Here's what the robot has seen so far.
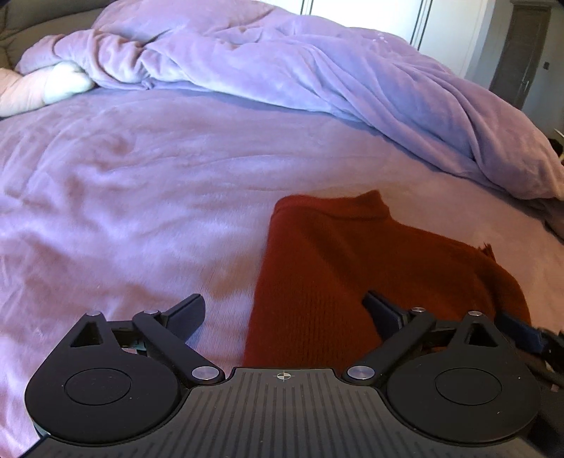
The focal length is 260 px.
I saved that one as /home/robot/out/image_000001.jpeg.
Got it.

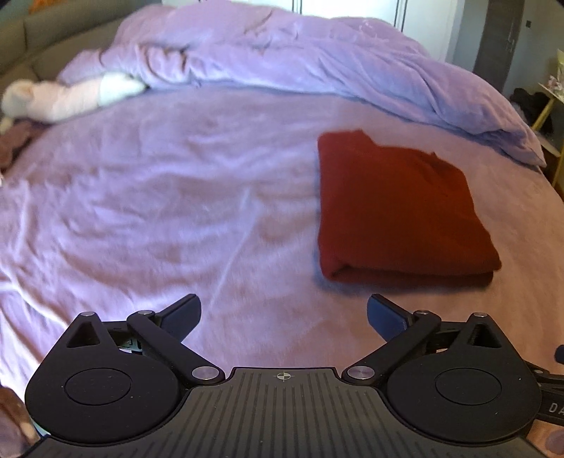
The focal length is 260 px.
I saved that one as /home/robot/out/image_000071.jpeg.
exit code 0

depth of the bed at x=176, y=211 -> I'd say 0.338 metres.
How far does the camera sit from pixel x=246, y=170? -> Somewhere near 0.400 metres.
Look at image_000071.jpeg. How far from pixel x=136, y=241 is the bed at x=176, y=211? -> Roughly 0.069 metres in a straight line.
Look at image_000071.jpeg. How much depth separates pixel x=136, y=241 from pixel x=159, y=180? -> I'd say 0.077 metres.
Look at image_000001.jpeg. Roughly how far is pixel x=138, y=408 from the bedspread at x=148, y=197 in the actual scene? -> The distance is about 0.221 metres.
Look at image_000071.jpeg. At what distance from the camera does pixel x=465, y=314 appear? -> I'd say 0.236 metres.
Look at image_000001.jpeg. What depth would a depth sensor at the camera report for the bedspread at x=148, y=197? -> The depth is 0.228 metres.
